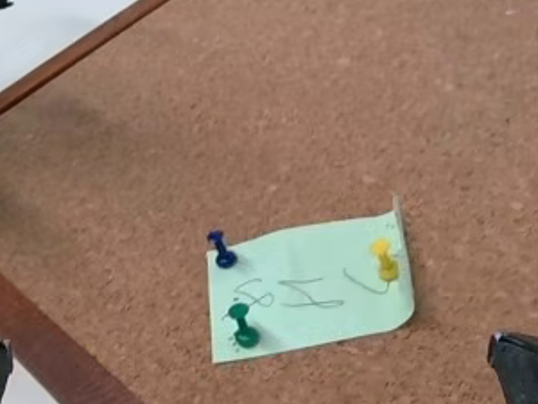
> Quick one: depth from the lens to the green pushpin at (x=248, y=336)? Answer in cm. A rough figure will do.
23 centimeters
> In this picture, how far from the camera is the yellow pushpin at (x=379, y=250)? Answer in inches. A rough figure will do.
9 inches
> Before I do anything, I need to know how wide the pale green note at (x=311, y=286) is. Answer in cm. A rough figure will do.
7 centimeters
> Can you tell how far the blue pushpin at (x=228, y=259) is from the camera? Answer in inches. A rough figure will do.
10 inches
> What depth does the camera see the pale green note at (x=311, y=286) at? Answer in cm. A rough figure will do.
23 centimeters
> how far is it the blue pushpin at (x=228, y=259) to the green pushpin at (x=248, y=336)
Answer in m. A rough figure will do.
0.04 meters
